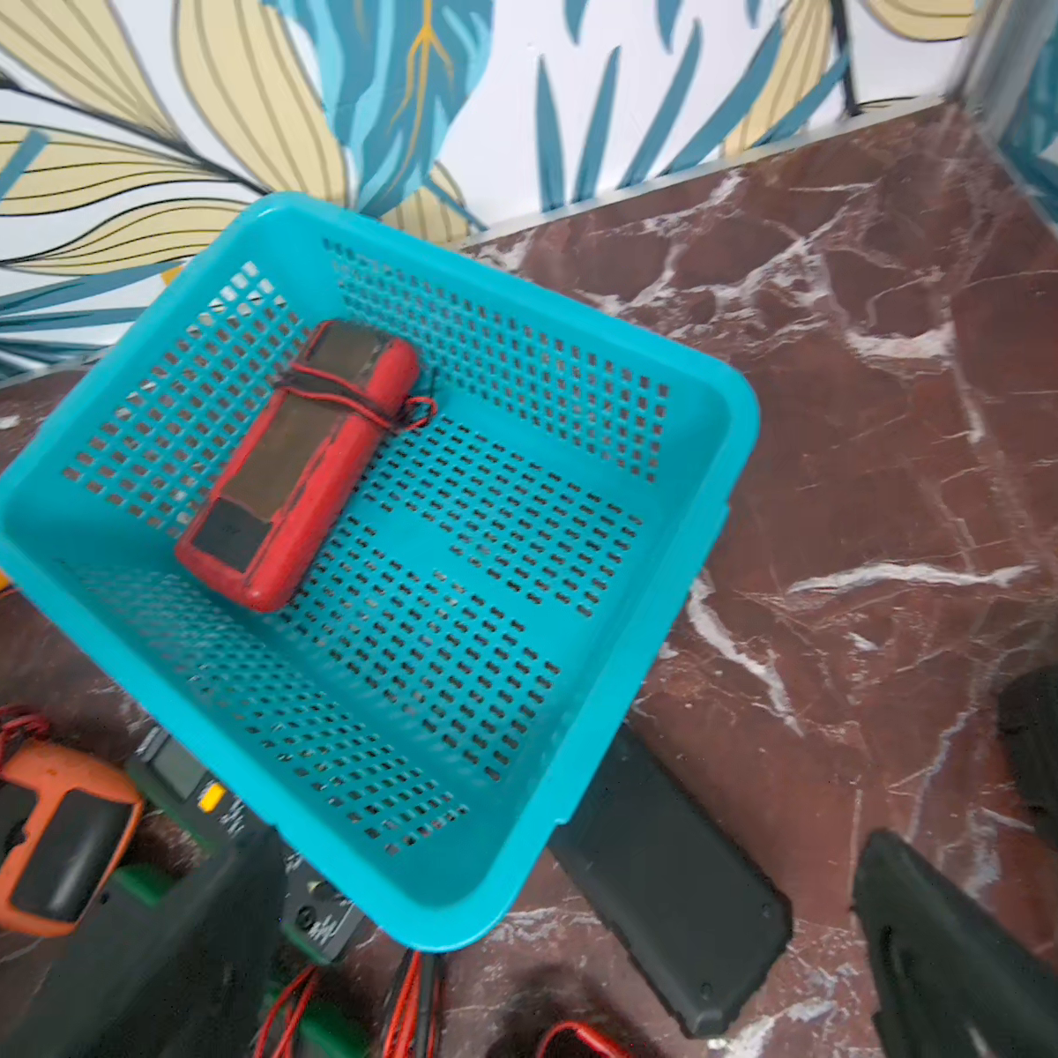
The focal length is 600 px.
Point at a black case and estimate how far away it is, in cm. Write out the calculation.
Pixel: (694, 909)
Edge pixels: (615, 933), (722, 833)
Span in pixels = sqrt((722 - 615)^2 + (933 - 833)^2) = 146 px
True span: about 6.2 cm
Depth = focal length * true span / span in pixels = 600 * 6.2 / 146 = 25.5 cm
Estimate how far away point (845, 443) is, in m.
0.38
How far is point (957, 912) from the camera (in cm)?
7.3
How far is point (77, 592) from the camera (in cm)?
30.2
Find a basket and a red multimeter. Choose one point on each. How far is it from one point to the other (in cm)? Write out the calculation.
Basket: pixel (406, 714), depth: about 35.0 cm
Red multimeter: pixel (341, 398), depth: about 37.8 cm
Offset in the image plane: about 18.5 cm
Depth offset = 37.8 - 35.0 = 2.8 cm
Distance = sqrt(offset in the image plane^2 + depth offset^2) = sqrt(18.5^2 + 2.8^2) = 18.7 cm
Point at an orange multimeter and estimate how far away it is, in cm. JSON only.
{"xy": [6, 817], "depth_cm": 32.2}
